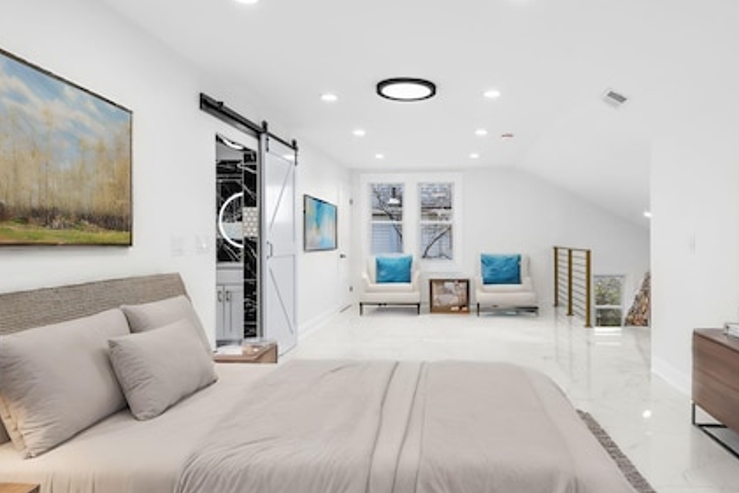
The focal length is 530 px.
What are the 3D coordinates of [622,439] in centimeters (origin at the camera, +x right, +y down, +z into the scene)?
(153, 117, 305)

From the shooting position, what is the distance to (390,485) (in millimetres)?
1703

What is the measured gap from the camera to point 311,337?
6.57 m

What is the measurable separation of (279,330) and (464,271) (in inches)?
171

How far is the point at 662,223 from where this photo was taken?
4354 millimetres

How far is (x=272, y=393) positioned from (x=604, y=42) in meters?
2.74

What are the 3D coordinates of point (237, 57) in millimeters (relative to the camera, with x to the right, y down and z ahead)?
(-847, -1250, 3671)

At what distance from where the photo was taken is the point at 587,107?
15.1ft

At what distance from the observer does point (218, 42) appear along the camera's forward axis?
11.2 ft

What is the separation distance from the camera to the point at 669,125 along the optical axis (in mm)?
4178

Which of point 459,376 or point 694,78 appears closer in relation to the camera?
point 459,376

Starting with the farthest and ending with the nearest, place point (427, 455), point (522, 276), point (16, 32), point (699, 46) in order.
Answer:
point (522, 276) → point (699, 46) → point (16, 32) → point (427, 455)

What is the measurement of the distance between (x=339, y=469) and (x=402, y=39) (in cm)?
253

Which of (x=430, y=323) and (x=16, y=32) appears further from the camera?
(x=430, y=323)

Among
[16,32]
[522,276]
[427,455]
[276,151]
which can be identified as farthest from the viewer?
[522,276]

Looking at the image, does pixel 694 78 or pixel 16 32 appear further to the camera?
pixel 694 78

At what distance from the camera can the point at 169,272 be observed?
11.7ft

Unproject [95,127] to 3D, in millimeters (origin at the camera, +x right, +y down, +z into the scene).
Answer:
(-1349, -595, 2863)

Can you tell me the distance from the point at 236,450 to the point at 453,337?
4.78 meters

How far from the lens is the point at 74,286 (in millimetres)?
2658

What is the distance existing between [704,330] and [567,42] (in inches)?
80.1

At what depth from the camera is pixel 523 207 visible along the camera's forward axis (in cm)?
890

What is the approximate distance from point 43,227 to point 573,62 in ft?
10.5
